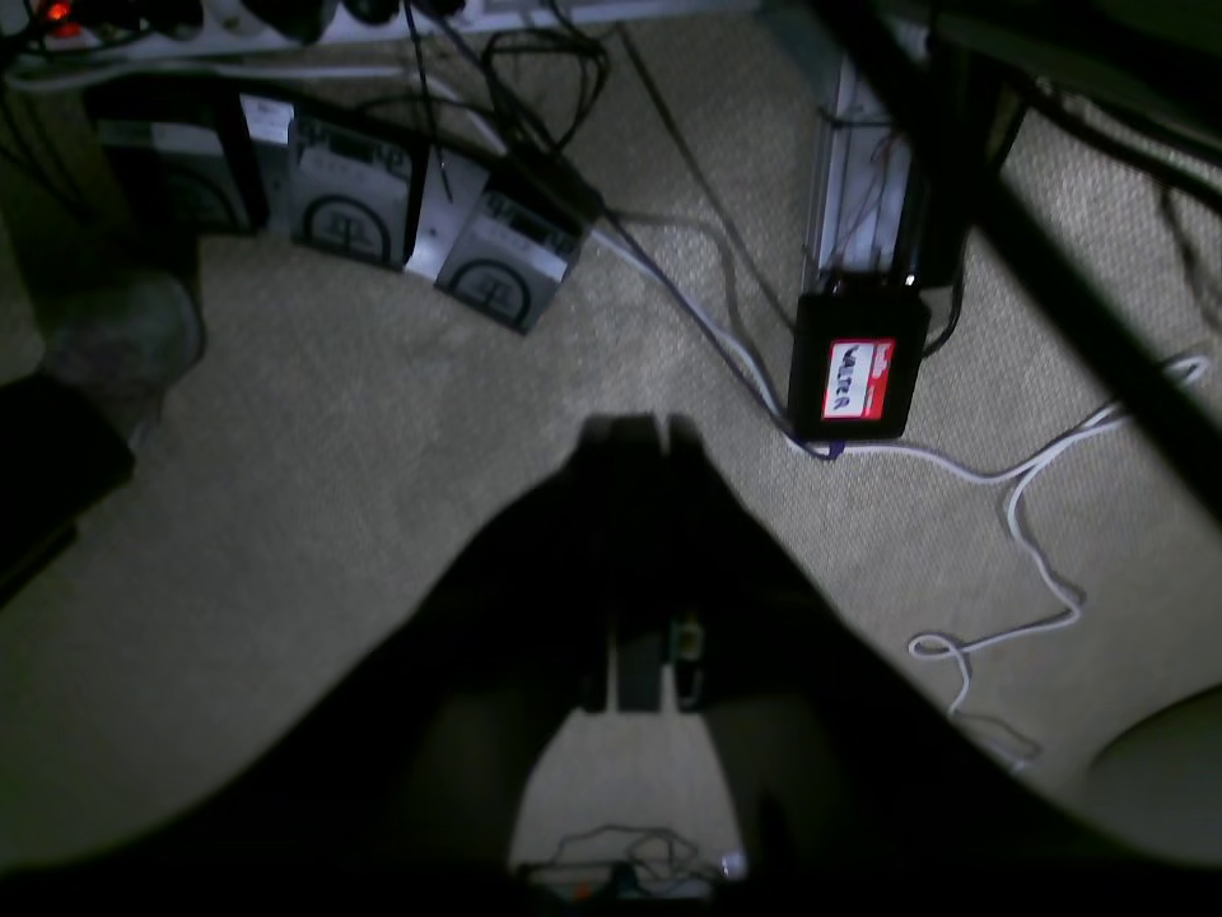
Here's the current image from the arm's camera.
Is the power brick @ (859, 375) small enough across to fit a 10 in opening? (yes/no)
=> Yes.
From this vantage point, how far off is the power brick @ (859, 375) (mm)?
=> 584 mm.
